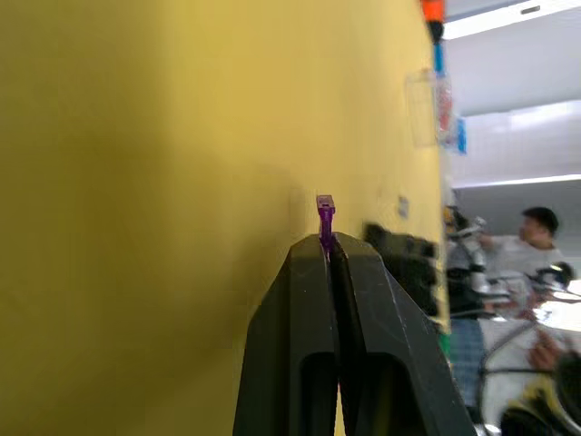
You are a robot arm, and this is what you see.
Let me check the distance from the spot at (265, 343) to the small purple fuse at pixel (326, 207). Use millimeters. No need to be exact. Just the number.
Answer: 43
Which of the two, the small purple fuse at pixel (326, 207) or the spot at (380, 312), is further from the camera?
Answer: small purple fuse at pixel (326, 207)
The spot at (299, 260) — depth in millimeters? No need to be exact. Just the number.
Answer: 76
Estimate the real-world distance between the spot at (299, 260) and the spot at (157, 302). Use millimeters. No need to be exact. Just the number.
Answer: 30
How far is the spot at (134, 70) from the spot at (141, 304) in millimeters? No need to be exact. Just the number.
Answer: 47
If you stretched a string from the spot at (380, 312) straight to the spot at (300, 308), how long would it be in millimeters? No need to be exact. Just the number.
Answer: 14
